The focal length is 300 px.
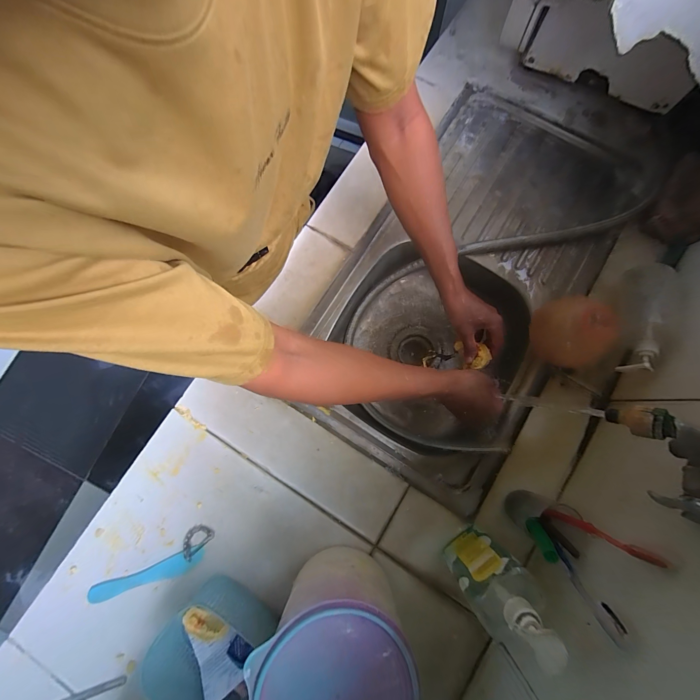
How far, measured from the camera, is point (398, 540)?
0.462 meters

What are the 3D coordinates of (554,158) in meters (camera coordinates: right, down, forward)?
(0.396, -0.372, 0.577)

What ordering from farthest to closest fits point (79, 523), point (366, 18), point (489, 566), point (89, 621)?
point (79, 523) > point (89, 621) > point (489, 566) > point (366, 18)

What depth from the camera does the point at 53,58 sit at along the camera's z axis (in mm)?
119

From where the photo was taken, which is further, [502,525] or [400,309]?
[400,309]

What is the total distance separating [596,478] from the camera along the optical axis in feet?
1.407

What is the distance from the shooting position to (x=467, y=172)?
577 mm

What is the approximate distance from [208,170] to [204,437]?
419 mm

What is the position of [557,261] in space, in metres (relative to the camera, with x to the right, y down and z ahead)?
(0.376, -0.160, 0.540)

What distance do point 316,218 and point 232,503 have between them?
510 millimetres

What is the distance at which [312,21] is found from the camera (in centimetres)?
20.4

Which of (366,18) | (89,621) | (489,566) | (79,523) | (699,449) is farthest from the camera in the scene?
(79,523)

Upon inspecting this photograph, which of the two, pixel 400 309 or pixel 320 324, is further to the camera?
pixel 400 309

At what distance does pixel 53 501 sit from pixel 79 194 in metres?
1.643

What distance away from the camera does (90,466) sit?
1.249m

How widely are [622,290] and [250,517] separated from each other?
0.710 metres

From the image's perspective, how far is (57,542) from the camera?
1.162 meters

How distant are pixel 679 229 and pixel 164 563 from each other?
3.246 ft

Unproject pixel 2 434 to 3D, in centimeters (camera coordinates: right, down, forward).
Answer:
(-145.2, 35.4, 124.1)

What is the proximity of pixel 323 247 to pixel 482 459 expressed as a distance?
45.6 cm

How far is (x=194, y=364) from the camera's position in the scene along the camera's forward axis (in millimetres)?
229

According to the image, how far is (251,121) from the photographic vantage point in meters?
0.200

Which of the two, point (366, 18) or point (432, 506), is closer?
point (366, 18)
